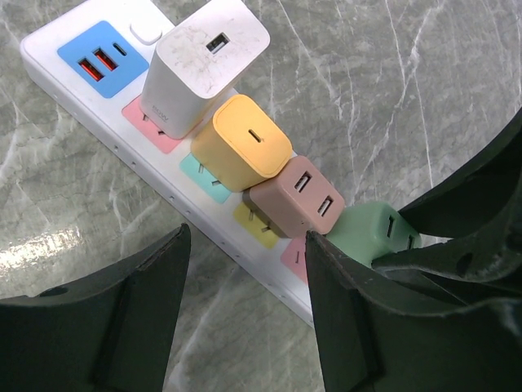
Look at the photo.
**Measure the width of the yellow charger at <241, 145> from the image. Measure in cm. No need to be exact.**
about 4 centimeters

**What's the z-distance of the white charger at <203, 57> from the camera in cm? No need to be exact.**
about 14 centimeters

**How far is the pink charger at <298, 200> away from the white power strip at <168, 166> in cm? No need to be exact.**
about 8 centimeters

